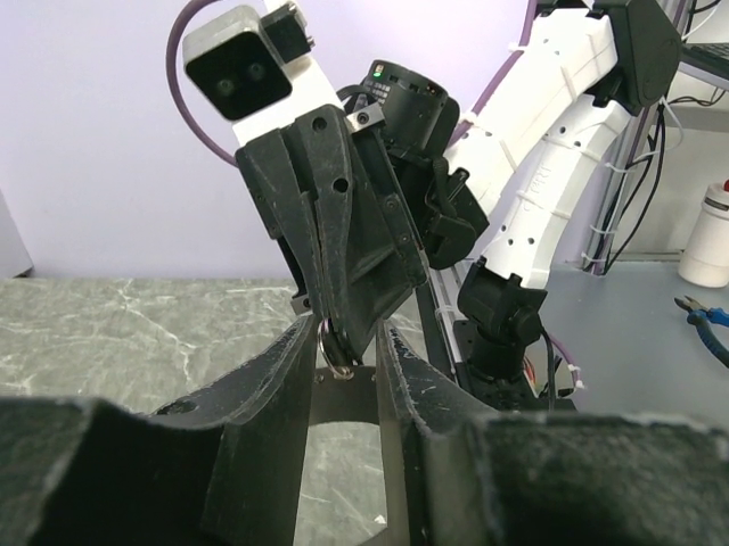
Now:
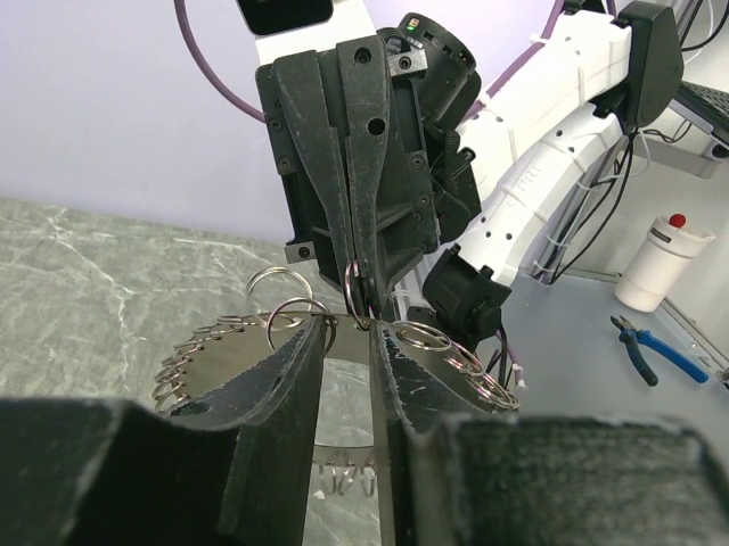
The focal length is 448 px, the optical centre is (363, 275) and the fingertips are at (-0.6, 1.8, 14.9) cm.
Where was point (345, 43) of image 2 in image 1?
[303, 117]
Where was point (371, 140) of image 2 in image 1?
[337, 199]
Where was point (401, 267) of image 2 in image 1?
[388, 306]
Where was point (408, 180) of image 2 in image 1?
[385, 223]
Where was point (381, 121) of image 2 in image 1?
[343, 180]
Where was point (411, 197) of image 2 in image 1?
[392, 238]
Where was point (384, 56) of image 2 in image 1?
[338, 120]
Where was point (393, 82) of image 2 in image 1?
[354, 138]
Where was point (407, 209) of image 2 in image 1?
[388, 250]
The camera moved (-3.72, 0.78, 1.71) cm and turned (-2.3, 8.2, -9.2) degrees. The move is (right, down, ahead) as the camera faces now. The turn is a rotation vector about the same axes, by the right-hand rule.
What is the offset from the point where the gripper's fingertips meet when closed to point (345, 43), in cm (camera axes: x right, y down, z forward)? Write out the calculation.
Match in image 1: (303, 117)
Lens distortion: small
With the camera's turn undone = (303, 117) rotated by (2.3, -8.2, 9.2) degrees = (264, 79)
Parallax in x = 264 - 345 = -81 px
Pixels from centre = 264 - 363 = -99 px
Depth = (focal length × move right - pixels from centre × move ahead) / parallax = (448 × (-3.72) - (-99) × 1.71) / (-81) = (-1666.56 - (-169.29)) / (-81) = -1497.27 / (-81) = 18.5 cm
Right of the camera = (x - centre x) × depth / focal length = (345 - 363) × 18.5 / 448 = -0.7 cm
Down from the camera = (y - centre y) × depth / focal length = (43 - 275) × 18.5 / 448 = -9.6 cm
Offset = (right, down, depth) - fingertips = (-0.7, -9.6, 18.5) - (-0.6, 1.8, 14.9) = (-0.1, -11.4, 3.6) cm
Would the fingertips close on that exact spot? no
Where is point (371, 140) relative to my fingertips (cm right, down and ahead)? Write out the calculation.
Match in image 1: (337, 199)
Lens distortion: small
With the camera's turn undone = (337, 199) rotated by (2.3, -8.2, 9.2) degrees = (286, 170)
Parallax in x = 286 - 371 = -85 px
Pixels from centre = 286 - 363 = -77 px
Depth = (focal length × move right - pixels from centre × move ahead) / parallax = (448 × (-3.72) - (-77) × 1.71) / (-85) = (-1666.56 - (-131.67)) / (-85) = -1534.89 / (-85) = 18.1 cm
Right of the camera = (x - centre x) × depth / focal length = (371 - 363) × 18.1 / 448 = 0.3 cm
Down from the camera = (y - centre y) × depth / focal length = (140 - 275) × 18.1 / 448 = -5.5 cm
Offset = (right, down, depth) - fingertips = (0.3, -5.5, 18.1) - (-0.6, 1.8, 14.9) = (0.9, -7.3, 3.2) cm
Would the fingertips close on that exact spot? no
